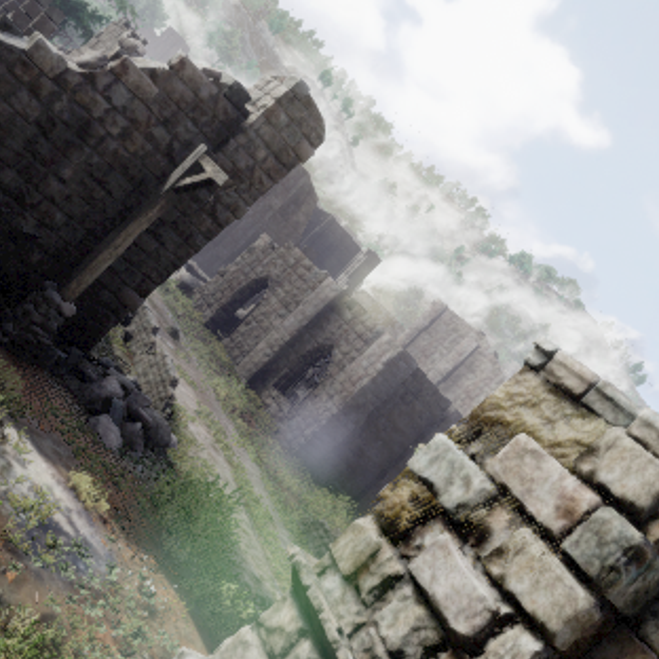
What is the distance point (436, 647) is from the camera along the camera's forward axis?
6.21 m

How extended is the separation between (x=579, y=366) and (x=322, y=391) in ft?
64.7

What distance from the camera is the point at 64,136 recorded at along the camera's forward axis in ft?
40.5

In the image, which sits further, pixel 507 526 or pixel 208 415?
pixel 208 415

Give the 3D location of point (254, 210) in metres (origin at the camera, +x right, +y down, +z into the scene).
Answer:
(-6.14, -9.82, 56.93)

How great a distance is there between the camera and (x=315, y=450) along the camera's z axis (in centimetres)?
2541

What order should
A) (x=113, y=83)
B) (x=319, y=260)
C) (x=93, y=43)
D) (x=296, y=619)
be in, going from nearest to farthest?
(x=296, y=619) < (x=113, y=83) < (x=93, y=43) < (x=319, y=260)

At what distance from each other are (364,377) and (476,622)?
19123mm

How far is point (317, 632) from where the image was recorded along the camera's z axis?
278 inches

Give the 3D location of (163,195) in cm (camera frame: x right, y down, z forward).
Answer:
(-281, -226, 1172)

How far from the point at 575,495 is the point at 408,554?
1869 millimetres

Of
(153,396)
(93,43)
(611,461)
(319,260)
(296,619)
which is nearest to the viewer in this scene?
(611,461)

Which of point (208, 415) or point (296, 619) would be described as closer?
point (296, 619)

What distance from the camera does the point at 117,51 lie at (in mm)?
12588

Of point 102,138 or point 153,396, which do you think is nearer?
point 102,138

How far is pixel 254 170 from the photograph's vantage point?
1383 cm

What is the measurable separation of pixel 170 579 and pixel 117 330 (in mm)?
10663

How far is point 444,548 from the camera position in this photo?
671cm

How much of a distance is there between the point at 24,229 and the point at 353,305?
17.0 m

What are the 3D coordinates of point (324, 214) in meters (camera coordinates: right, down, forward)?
(-0.40, -11.17, 66.94)

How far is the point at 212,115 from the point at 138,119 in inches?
55.0

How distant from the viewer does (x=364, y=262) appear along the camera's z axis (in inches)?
2483

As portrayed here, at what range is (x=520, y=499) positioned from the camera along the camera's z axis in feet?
21.4
